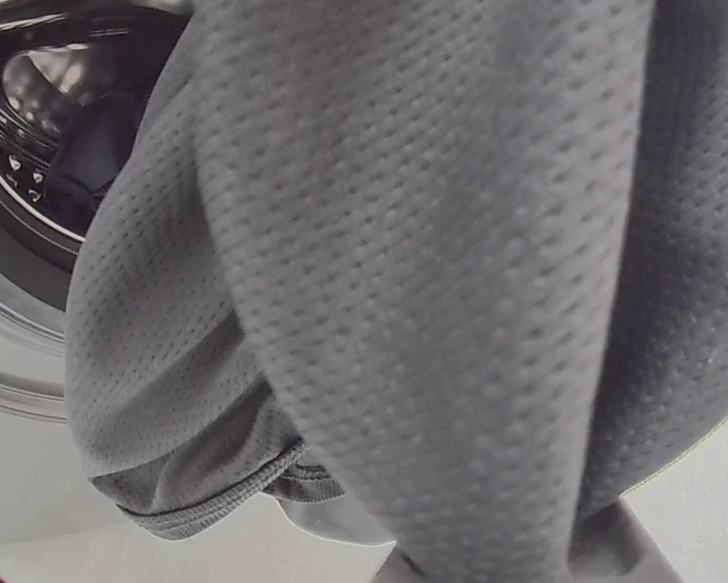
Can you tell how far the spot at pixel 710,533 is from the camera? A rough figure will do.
~59cm
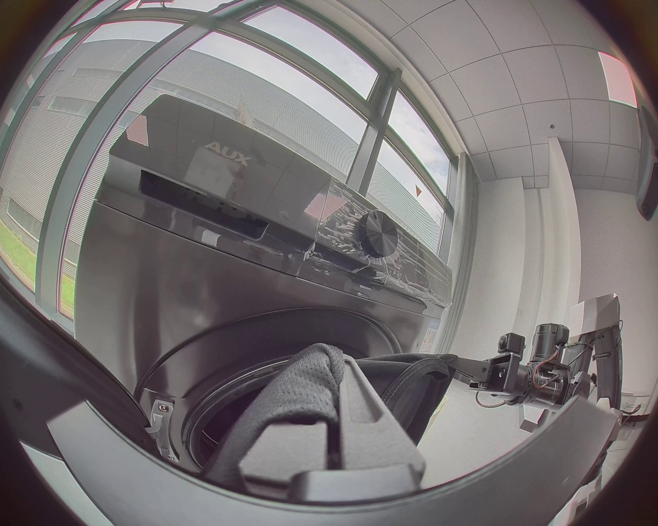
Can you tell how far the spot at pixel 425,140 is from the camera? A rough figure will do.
~157cm
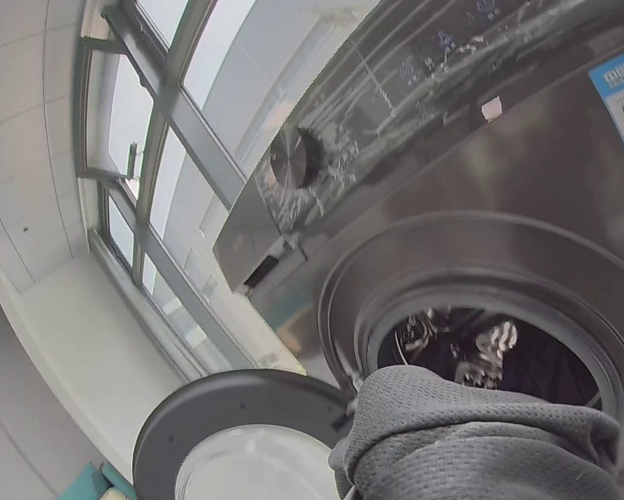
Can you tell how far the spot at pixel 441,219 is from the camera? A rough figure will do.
~23cm
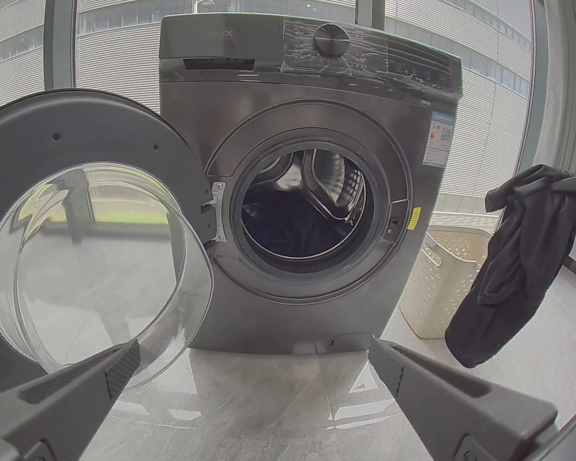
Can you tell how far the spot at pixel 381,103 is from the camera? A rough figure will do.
~41cm
